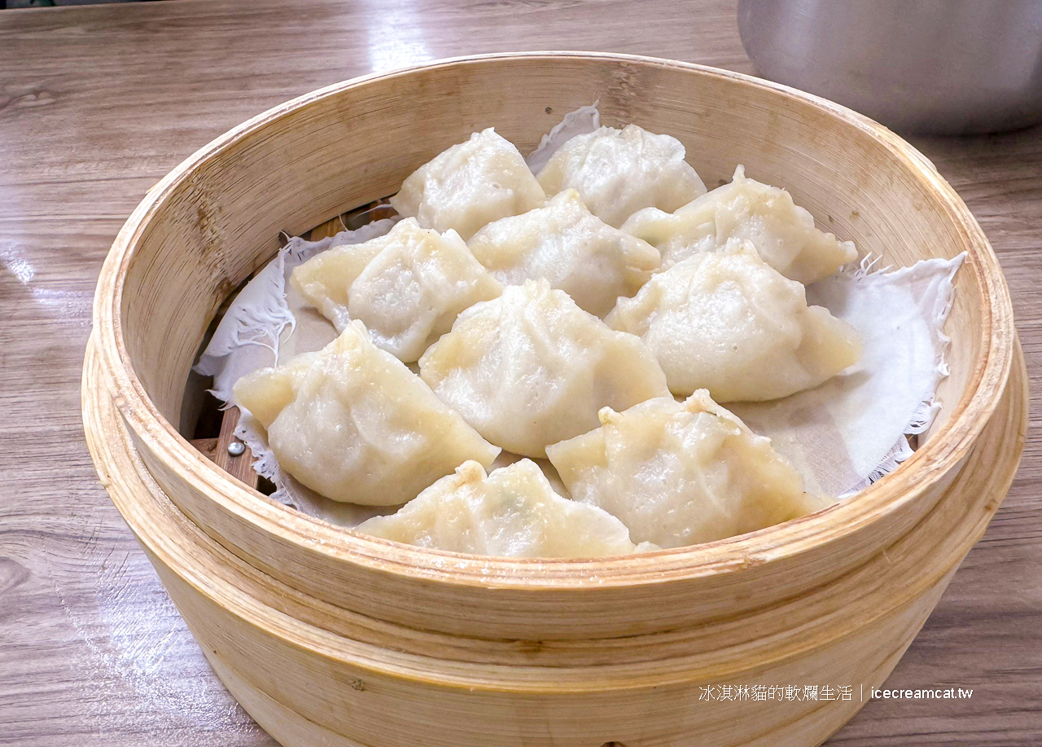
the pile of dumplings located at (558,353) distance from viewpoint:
30.8 centimetres
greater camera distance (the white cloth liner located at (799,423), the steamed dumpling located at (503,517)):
the white cloth liner
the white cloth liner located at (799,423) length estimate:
19.9 centimetres
